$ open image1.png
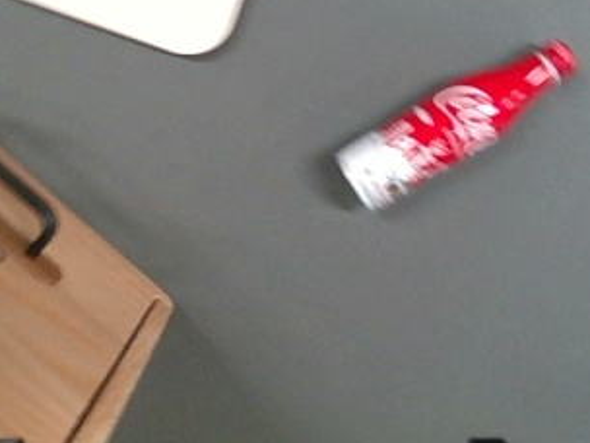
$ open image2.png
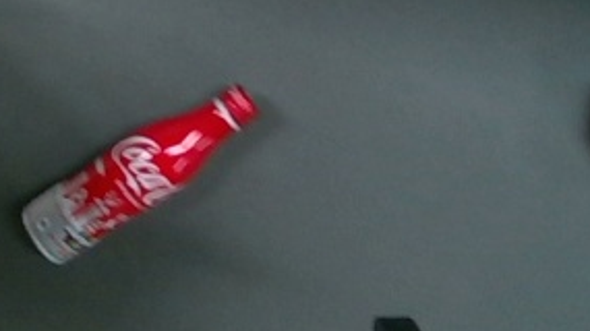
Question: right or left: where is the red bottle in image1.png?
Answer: right

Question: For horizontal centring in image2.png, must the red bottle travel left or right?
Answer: right

